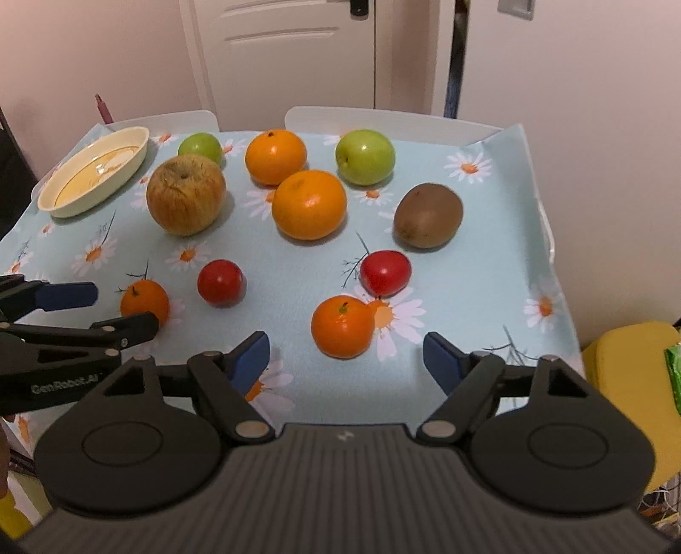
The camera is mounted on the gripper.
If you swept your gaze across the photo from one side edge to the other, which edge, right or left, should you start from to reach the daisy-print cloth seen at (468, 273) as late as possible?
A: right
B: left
B: left
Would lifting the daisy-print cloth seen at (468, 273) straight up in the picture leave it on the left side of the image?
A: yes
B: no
B: no
